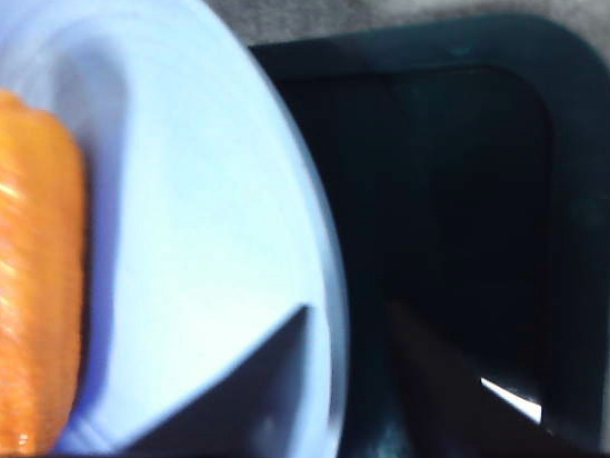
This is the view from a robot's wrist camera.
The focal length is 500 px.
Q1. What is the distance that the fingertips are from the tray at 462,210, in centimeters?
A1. 3.8 cm

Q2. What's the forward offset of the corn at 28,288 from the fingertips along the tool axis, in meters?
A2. 0.030 m

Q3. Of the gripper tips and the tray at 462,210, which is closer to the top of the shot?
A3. the tray at 462,210

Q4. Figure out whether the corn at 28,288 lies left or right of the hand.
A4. left

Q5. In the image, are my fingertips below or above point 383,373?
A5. above

